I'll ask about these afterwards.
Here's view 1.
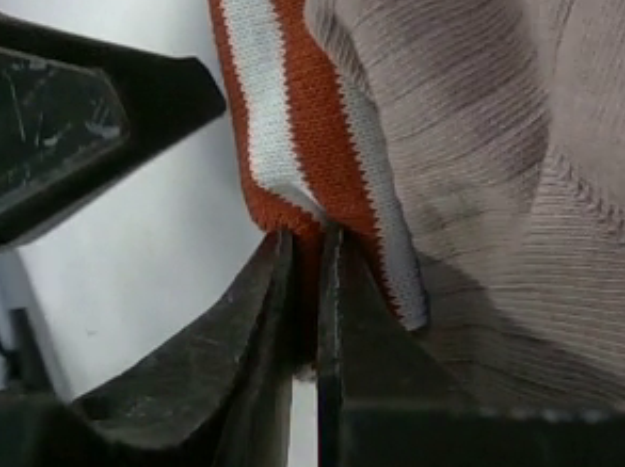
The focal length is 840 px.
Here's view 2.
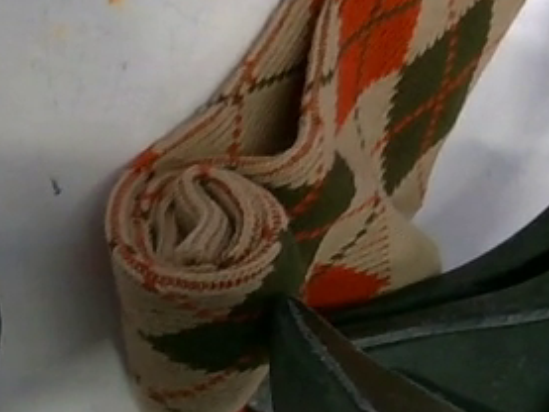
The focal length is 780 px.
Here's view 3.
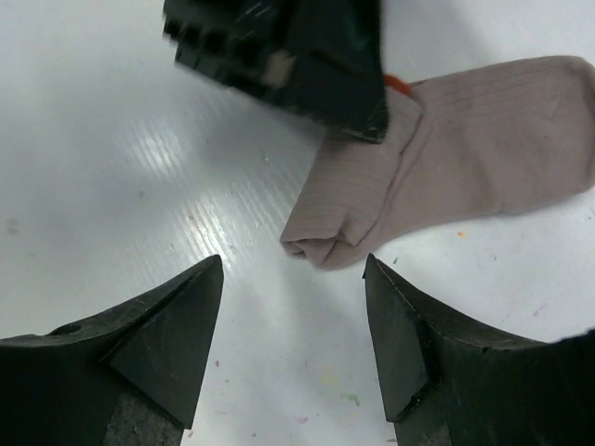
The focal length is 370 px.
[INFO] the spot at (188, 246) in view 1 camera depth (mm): 276
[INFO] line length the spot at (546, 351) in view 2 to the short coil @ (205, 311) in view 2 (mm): 88
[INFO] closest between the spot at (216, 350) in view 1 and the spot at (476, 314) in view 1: spot at (216, 350) in view 1
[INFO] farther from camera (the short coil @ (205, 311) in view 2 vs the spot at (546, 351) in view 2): spot at (546, 351) in view 2
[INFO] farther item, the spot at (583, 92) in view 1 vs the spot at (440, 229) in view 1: spot at (440, 229) in view 1
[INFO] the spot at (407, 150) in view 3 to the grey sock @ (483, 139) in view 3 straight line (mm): 42
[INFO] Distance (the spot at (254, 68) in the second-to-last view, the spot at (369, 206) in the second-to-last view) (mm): 46
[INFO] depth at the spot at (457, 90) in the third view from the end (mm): 124
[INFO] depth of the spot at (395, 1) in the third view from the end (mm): 125
